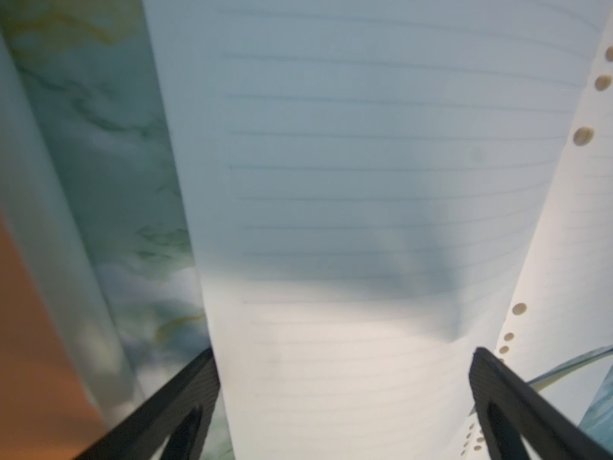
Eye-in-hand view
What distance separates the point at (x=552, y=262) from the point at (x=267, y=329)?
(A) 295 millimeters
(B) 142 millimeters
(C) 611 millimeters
B
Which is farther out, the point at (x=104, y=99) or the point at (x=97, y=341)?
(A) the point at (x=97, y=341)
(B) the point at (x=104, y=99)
A
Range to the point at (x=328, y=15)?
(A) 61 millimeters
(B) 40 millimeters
A
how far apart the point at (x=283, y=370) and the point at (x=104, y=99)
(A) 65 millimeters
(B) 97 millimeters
B
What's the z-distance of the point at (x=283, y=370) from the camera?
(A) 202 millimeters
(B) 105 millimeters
B
